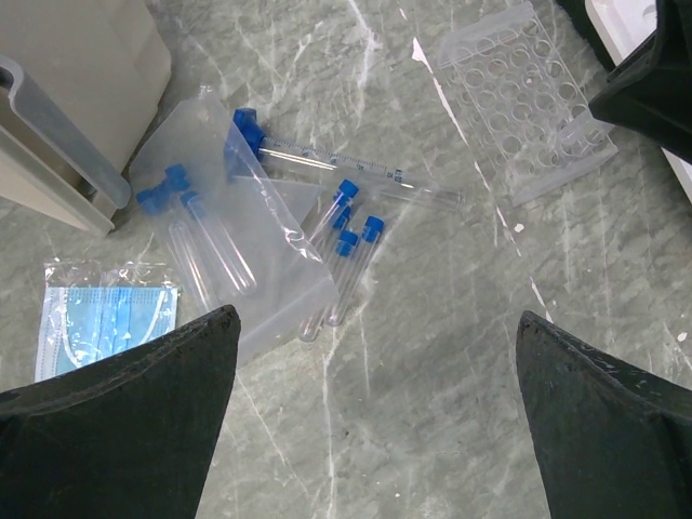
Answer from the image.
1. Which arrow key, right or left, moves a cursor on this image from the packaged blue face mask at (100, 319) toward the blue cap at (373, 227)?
right
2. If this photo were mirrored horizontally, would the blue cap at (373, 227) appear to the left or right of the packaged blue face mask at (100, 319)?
left
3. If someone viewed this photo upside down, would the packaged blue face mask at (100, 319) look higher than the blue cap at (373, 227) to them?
yes
